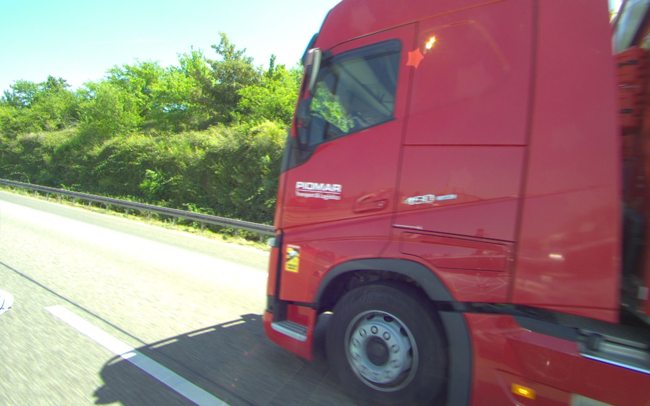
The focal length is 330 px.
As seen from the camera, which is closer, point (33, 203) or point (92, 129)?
point (33, 203)

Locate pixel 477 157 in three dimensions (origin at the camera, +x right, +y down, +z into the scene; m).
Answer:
(1.02, -0.35, 2.26)

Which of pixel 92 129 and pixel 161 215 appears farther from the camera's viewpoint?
pixel 92 129

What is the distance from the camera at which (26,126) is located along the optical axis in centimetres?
3782

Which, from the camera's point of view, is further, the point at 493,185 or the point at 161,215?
the point at 161,215

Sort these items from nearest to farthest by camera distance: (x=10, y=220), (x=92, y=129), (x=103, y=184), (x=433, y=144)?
(x=433, y=144) < (x=10, y=220) < (x=103, y=184) < (x=92, y=129)

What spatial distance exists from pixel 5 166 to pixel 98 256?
39118 mm

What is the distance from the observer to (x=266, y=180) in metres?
16.2

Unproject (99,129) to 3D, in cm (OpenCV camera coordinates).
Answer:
(-1936, -676, 2846)

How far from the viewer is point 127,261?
688 cm

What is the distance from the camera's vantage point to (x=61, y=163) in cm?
2759

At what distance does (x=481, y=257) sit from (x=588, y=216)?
2.07 feet

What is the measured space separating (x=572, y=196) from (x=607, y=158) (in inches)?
10.5

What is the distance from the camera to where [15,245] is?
6.97 m

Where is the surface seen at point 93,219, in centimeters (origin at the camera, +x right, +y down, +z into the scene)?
(-975, 31, 1396)

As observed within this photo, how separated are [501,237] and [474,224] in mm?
180

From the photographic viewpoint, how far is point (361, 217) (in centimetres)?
274

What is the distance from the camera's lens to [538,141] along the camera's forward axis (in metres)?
2.09

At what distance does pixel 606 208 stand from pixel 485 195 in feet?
2.09

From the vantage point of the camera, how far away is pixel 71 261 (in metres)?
6.29

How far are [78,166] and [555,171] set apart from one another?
31.6m

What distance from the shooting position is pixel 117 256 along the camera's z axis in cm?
727

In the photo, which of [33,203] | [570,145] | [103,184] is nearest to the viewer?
[570,145]
